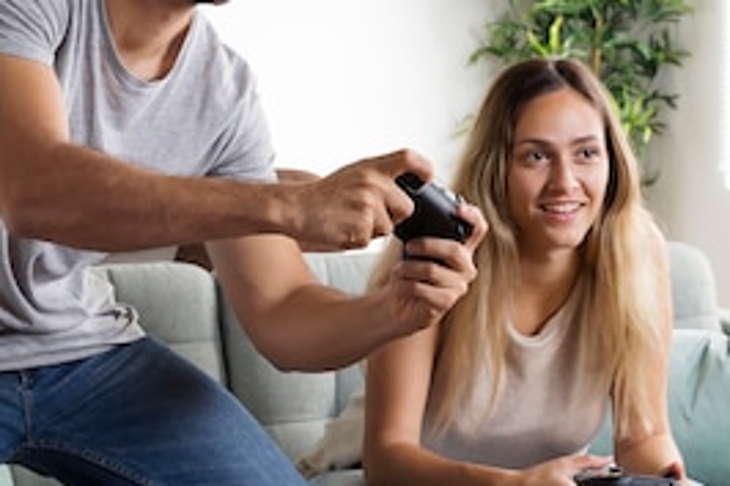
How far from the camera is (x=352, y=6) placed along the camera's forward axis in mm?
6487

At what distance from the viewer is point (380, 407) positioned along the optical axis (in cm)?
267

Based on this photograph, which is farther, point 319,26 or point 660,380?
point 319,26

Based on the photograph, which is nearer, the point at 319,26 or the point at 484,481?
the point at 484,481

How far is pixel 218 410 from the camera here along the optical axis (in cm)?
246

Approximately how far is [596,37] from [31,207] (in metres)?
4.49

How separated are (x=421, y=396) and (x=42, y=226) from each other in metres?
0.77

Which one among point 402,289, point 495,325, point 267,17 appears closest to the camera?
point 402,289

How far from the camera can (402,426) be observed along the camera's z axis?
8.72 feet

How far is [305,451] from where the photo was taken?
10.4 ft

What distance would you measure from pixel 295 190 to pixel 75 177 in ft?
0.76

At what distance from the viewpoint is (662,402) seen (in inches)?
109

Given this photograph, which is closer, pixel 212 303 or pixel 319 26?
pixel 212 303

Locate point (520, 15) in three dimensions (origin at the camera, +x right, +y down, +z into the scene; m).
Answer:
(0.51, -0.74, 6.67)

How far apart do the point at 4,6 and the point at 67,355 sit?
453 millimetres

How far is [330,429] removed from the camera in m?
2.93

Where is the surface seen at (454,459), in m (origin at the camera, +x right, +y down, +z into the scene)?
(0.12, 0.28, 2.70)

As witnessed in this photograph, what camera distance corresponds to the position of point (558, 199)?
2.78 meters

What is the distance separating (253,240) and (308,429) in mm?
749

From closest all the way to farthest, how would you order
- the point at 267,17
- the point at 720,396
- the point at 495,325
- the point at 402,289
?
1. the point at 402,289
2. the point at 495,325
3. the point at 720,396
4. the point at 267,17

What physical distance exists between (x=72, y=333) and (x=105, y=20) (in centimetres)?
38

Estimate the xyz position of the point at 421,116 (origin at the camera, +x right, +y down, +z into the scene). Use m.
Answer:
(0.18, -0.41, 6.59)

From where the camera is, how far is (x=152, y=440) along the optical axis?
7.81 feet
